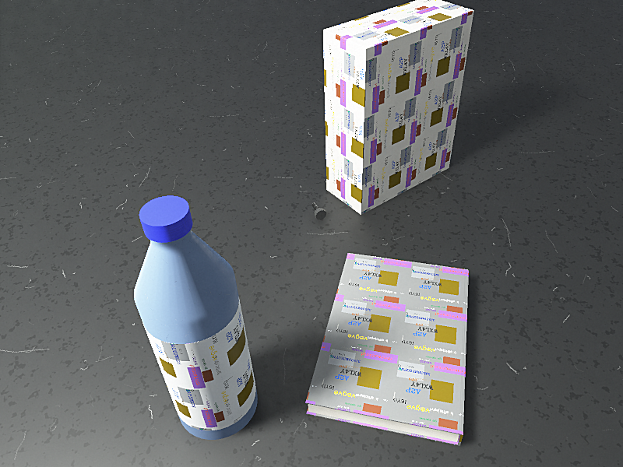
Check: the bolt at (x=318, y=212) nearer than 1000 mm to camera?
Yep.
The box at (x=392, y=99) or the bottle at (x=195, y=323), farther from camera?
The box.
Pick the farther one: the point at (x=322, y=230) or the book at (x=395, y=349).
The point at (x=322, y=230).
